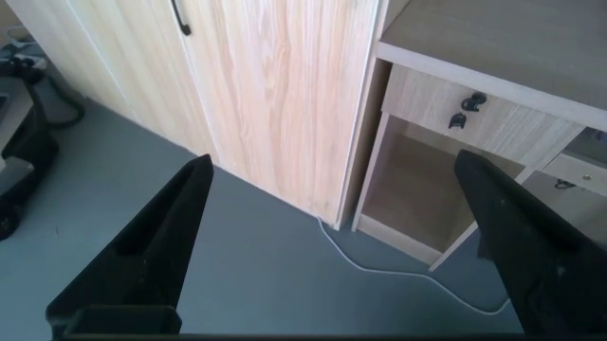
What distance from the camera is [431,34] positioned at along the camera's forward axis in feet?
1.618

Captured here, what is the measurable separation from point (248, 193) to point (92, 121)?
0.855 metres

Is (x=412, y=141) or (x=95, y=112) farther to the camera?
(x=95, y=112)

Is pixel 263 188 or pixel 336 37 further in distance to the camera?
pixel 263 188

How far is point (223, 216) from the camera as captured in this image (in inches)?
43.20

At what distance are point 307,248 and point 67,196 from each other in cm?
93.6

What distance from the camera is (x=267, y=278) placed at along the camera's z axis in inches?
38.14

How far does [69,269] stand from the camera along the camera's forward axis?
3.323 ft

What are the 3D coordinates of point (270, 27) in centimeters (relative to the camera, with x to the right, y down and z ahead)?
(-5.6, -26.6, 55.0)

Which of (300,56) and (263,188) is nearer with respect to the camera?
(300,56)

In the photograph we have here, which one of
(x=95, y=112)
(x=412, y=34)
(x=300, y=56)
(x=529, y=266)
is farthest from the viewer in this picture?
(x=95, y=112)

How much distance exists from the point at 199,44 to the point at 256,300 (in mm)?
713

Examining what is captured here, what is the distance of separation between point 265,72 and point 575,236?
2.036 ft

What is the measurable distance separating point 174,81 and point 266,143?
0.304 m

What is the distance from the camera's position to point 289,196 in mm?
996

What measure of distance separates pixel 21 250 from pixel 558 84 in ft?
4.899

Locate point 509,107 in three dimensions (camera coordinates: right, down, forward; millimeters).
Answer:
(315, -106, 467)

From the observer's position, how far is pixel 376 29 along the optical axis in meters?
0.471

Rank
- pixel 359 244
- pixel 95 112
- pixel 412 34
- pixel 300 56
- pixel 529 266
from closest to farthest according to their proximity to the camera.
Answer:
pixel 529 266 → pixel 412 34 → pixel 300 56 → pixel 359 244 → pixel 95 112

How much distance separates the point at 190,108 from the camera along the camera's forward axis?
901mm

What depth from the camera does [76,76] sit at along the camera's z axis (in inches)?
45.41

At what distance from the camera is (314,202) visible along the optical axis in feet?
3.098

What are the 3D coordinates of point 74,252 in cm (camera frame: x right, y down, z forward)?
(-77.4, 25.5, 105.0)
